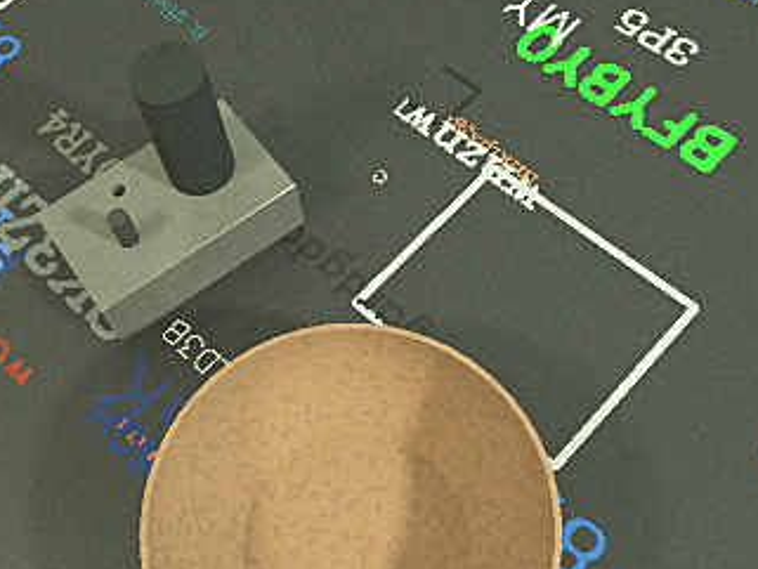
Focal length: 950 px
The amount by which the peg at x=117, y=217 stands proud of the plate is 15mm.
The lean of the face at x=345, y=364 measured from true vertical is 28 degrees.
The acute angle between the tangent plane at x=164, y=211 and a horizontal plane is 0 degrees.
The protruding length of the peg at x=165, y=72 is 54mm.
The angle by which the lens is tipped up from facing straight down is 27 degrees.
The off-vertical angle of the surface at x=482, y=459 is 40 degrees.
